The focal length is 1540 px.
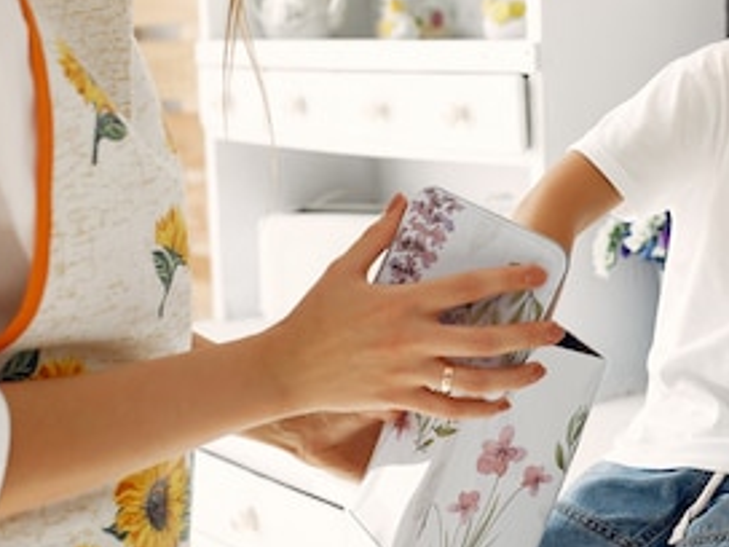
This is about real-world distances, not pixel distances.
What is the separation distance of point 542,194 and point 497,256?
0.40 meters

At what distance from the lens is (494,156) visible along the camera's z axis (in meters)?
1.99

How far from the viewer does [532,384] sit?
0.97 m

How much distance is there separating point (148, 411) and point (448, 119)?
1316mm

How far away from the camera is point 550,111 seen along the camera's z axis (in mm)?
1926

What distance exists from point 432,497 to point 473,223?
0.71 feet

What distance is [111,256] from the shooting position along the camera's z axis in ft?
2.77

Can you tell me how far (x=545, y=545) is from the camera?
1309mm

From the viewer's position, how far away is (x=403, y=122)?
2197 millimetres

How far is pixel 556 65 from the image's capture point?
1920 millimetres

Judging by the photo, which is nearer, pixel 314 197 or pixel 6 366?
pixel 6 366

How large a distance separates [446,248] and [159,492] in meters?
0.23

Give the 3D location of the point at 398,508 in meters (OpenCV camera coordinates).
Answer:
(0.02, 0.16, 1.09)

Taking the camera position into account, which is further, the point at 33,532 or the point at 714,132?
the point at 714,132

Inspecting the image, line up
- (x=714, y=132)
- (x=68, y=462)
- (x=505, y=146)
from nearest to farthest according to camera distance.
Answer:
1. (x=68, y=462)
2. (x=714, y=132)
3. (x=505, y=146)

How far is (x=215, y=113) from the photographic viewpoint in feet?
8.45

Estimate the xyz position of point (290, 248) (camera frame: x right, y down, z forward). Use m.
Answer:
(-0.12, -0.04, 2.49)

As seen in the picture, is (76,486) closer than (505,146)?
Yes

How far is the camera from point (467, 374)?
912mm

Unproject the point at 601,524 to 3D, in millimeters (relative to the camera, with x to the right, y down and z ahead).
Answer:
(203, 215, 1314)

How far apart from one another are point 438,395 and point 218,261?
174 centimetres

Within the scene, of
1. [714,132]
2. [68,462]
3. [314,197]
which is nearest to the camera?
[68,462]

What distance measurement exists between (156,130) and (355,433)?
0.31 m
